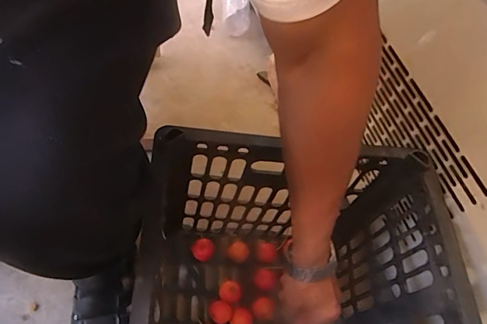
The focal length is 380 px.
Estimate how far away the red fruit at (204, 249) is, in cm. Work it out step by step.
Edges: (203, 237), (202, 262)
Physical span ≈ 4.0 cm
Span in the image = sqrt((203 - 202)^2 + (262 - 237)^2) = 25 px
Depth = focal length * physical span / span in the image = 380 * 4.0 / 25 = 60.8 cm
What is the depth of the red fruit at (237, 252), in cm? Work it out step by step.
Edges: (238, 240), (238, 262)
Physical span ≈ 3.6 cm
Span in the image = 262 - 240 = 22 px
Depth = focal length * physical span / span in the image = 380 * 3.6 / 22 = 62.2 cm
